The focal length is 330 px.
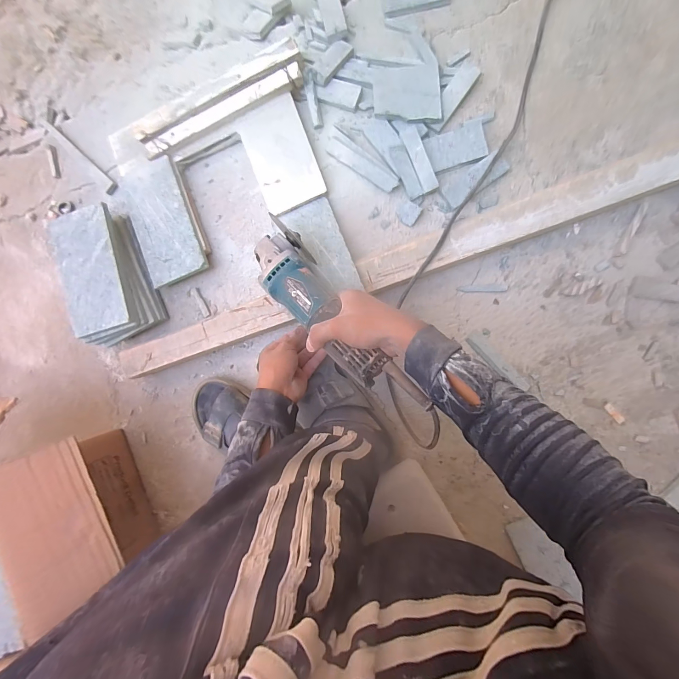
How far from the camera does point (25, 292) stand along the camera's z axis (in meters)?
0.64

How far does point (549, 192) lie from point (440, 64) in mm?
266

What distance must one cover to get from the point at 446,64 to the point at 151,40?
56.6cm

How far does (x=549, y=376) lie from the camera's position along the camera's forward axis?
19.68 inches

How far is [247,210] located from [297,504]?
0.50 meters

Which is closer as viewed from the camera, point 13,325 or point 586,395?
point 586,395

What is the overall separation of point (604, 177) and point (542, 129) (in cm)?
11.9

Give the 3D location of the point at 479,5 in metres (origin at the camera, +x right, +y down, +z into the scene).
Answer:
(0.216, -0.516, 0.506)

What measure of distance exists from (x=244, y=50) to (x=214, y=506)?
704mm

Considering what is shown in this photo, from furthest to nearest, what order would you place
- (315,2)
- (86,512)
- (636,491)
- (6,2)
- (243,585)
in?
(6,2)
(315,2)
(86,512)
(636,491)
(243,585)

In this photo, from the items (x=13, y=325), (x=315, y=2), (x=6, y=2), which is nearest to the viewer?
(x=315, y=2)

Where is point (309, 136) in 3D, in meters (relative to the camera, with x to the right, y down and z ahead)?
(-0.049, -0.336, 0.544)

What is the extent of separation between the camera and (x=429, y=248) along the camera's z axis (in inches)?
18.86

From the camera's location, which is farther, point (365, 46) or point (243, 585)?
point (365, 46)

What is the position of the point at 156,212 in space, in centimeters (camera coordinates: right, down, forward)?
(-30.7, -21.2, 55.0)

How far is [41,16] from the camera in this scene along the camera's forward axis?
69.9 centimetres

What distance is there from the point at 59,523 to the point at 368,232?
1.846 ft

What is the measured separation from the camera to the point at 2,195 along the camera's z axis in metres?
0.64

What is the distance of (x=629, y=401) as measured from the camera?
1.582ft

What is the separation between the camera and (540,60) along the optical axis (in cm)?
49.3

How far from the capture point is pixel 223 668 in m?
0.13

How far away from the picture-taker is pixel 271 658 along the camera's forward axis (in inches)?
5.04

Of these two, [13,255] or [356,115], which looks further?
[13,255]
